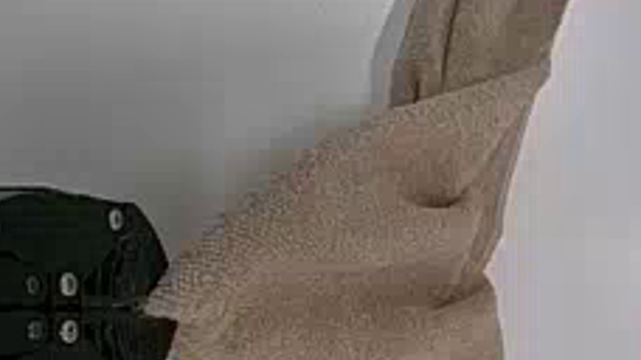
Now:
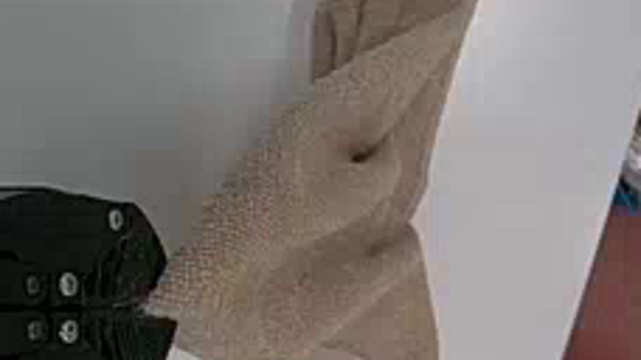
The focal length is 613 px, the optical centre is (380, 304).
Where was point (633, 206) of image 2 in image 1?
out of view
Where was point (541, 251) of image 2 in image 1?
[610, 297]
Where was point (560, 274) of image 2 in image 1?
[629, 320]
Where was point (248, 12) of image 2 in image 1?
[328, 61]
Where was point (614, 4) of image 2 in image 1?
out of view
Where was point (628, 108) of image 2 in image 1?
out of view
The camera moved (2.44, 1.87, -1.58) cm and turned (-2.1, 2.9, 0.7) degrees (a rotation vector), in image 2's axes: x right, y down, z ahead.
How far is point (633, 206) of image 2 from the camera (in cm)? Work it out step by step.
Same point in image 1: out of view, so can't triangulate
Depth by eye ≈ 217.7 cm
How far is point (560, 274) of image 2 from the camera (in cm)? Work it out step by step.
Same point in image 1: (629, 320)
Lens distortion: small
Without the rotation = (629, 320) rotated by (2.1, -2.9, -0.7) degrees = (594, 295)
Disparity in x = 594 - 560 = 34 px
Pixels from centre = 594 - 380 = 214 px
Depth = (focal length × move right - pixels from centre × move ahead) / disparity = (613 × 2.44 - 214 × (-1.58)) / 34 = (1495.72 - (-338.12)) / 34 = 1833.84 / 34 = 53.9 cm
